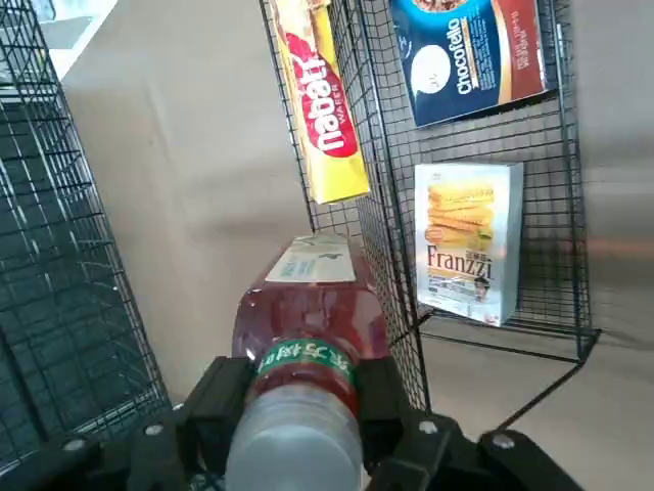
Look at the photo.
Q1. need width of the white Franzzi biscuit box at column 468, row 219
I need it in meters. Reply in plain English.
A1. The span of the white Franzzi biscuit box at column 468, row 219 from edge to edge is 0.102m.

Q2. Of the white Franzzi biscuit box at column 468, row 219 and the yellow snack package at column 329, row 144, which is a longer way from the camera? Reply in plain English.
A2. Of the white Franzzi biscuit box at column 468, row 219 and the yellow snack package at column 329, row 144, the camera is farther from the white Franzzi biscuit box.

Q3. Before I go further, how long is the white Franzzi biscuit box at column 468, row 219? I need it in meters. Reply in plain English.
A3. The maximum extent of the white Franzzi biscuit box at column 468, row 219 is roughly 0.155m.

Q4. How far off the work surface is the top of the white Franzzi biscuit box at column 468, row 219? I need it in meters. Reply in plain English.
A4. The top of the white Franzzi biscuit box at column 468, row 219 is 0.054m above the work surface.

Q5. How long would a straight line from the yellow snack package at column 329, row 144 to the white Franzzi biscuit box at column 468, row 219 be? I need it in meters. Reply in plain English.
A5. The 3D distance between the yellow snack package at column 329, row 144 and the white Franzzi biscuit box at column 468, row 219 comes to 0.188m.

